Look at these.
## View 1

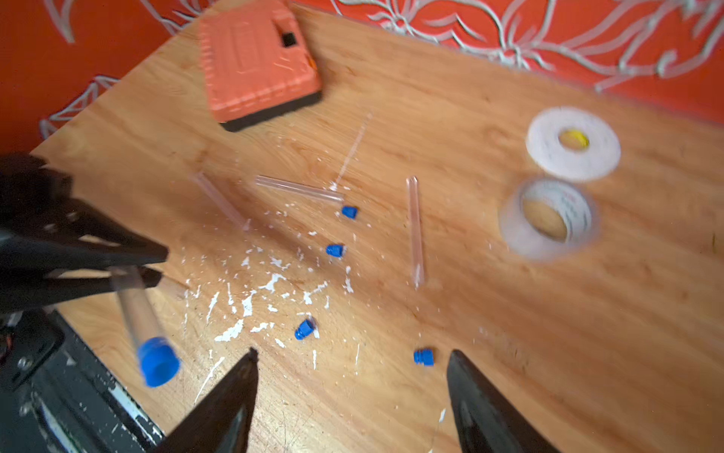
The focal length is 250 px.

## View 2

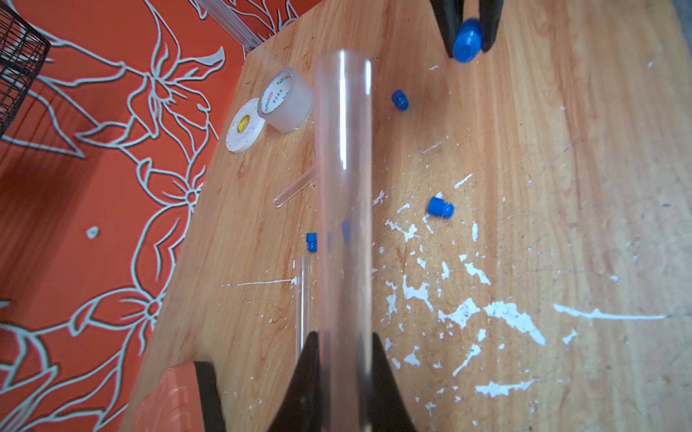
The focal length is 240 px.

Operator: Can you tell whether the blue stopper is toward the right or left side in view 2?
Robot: right
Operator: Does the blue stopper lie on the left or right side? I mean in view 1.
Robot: left
